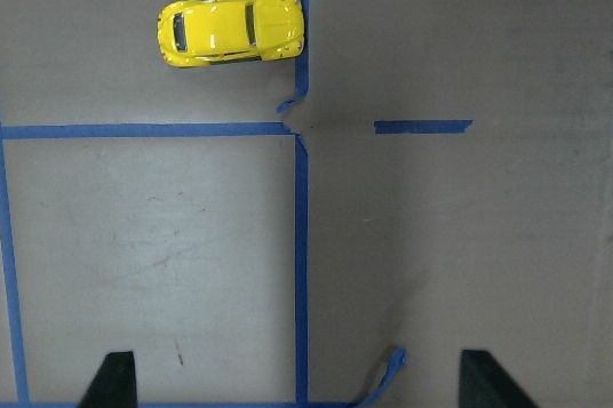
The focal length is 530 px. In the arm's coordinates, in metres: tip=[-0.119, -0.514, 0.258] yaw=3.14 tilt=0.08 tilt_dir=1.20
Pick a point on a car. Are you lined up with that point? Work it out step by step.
Car: pixel (224, 30)
Where the gripper would land: (284, 179)
Offset right in the image ~ -0.041 m
Offset up in the image ~ 0.114 m
Image right, in the arm's axes = (cos(yaw), sin(yaw)) = (cos(3.14), sin(3.14)) = (-1.000, 0.002)
Image up, in the arm's axes = (-sin(yaw), cos(yaw)) = (-0.002, -1.000)
Move = offset right * image right + offset up * image up = -0.041 * (-1.000, 0.002) + 0.114 * (-0.002, -1.000) = (0.041, -0.114) m
Goal = tip + move = (-0.119, -0.514) + (0.041, -0.114) = (-0.078, -0.628) m
Distance to move = sqrt(0.041**2 + (-0.114)**2) = 0.121 m
Lined up (within 0.02 m)? 0.121 >= 0.02, so no
